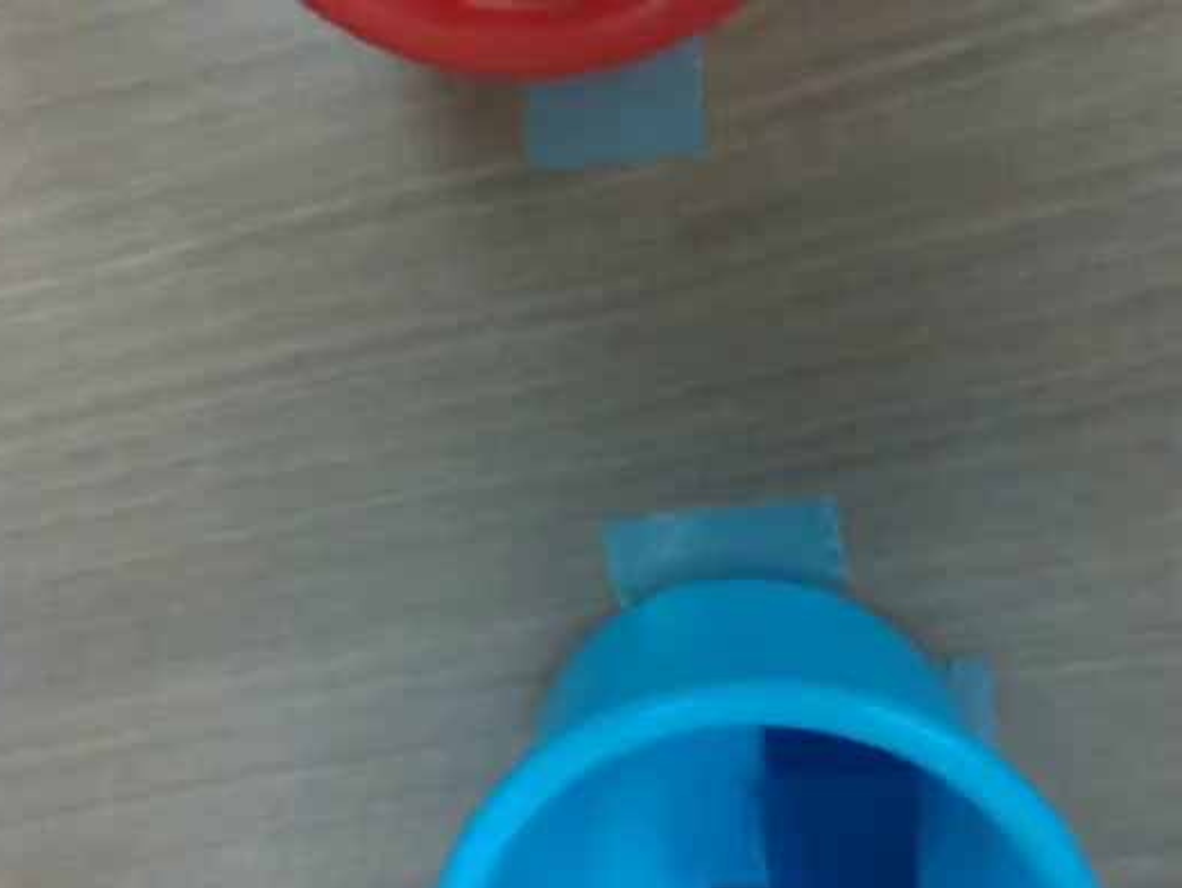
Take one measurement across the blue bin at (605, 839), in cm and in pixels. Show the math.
Actual size ≈ 8.5 cm
Opposite edges: (457, 842), (1057, 813)
Apparent size = √((1057 − 457)² + (842 − 813)²) = 601 px
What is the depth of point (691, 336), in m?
0.251
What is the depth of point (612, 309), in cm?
25.1
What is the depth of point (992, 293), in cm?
24.3
